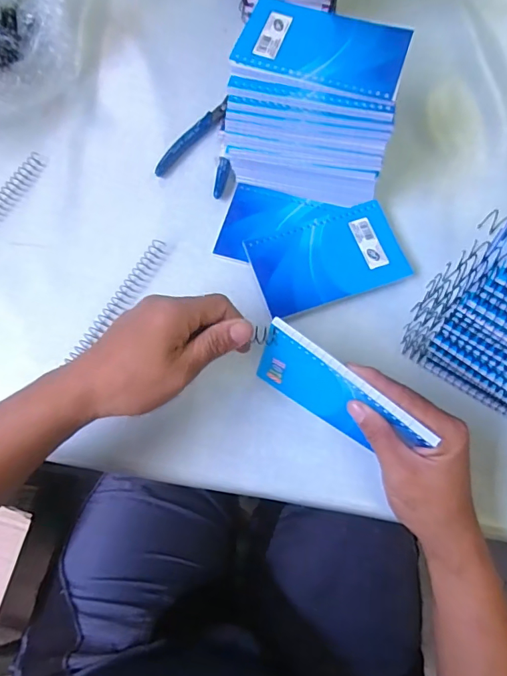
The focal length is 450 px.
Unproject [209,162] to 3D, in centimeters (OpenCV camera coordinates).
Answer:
(-4.4, -17.4, 44.5)

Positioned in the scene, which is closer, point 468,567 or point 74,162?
point 468,567

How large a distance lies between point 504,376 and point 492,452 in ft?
0.225

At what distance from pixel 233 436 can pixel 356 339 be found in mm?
132

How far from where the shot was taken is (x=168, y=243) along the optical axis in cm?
41.8

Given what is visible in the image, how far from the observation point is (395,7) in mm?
537

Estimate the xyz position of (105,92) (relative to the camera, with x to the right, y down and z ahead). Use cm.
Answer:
(-15.7, -25.9, 47.1)

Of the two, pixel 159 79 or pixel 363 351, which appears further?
pixel 159 79

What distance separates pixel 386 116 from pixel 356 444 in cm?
25.6

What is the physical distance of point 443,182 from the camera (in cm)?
42.8

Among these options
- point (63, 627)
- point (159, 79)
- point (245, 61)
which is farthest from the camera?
point (159, 79)

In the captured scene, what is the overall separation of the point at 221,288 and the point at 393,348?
158 mm

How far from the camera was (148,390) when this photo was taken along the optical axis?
0.278 metres

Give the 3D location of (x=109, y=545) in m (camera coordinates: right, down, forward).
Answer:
(-0.146, 0.209, 0.462)

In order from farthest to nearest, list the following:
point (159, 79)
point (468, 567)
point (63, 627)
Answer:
point (159, 79)
point (63, 627)
point (468, 567)

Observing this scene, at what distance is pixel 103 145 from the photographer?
1.487ft

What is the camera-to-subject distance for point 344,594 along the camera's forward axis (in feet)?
1.427

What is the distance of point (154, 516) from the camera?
1.578 ft

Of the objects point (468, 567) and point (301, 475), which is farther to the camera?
point (301, 475)

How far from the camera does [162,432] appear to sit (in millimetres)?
359

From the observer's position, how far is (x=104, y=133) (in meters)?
0.457

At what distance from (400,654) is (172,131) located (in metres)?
0.541

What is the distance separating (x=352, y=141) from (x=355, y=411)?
215 millimetres
